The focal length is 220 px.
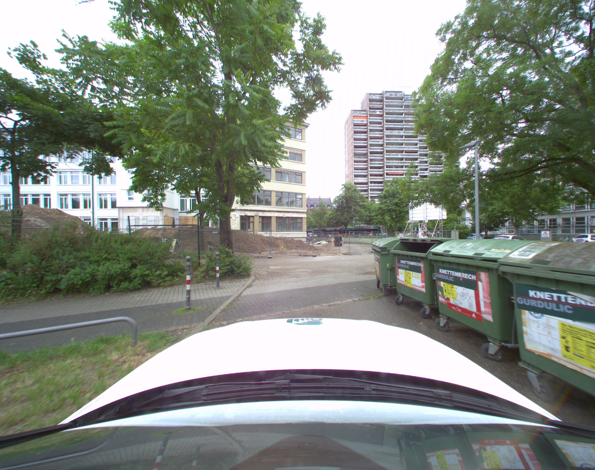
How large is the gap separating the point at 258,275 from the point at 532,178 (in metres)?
18.8

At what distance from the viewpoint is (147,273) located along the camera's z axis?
6402 millimetres

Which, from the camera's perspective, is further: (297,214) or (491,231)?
(491,231)

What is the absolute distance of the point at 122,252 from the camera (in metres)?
6.31

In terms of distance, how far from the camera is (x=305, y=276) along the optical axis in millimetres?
8576

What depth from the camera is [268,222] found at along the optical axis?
120ft

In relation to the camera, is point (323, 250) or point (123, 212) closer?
point (323, 250)

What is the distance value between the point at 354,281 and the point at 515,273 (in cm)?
549

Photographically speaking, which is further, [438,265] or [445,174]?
[445,174]

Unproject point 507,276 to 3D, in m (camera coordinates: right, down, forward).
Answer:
(2.12, 0.44, 2.30)

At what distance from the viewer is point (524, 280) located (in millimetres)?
2132

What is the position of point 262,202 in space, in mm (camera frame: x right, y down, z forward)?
(-7323, -5704, 42019)

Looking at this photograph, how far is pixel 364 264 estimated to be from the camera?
1223cm

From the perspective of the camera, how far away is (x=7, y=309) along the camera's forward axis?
468cm

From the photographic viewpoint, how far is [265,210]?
118 ft

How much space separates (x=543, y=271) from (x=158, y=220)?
41.5 m

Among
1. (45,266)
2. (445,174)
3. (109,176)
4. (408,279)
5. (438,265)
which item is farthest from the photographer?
(445,174)

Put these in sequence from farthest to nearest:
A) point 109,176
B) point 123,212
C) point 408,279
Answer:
point 123,212
point 109,176
point 408,279

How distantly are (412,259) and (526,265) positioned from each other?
2.34m

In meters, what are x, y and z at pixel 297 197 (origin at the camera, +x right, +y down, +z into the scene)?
(-0.81, -6.28, 39.08)

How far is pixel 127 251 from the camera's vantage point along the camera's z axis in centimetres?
639

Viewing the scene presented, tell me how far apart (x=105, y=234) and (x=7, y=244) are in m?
1.87

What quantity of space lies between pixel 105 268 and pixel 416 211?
107 ft
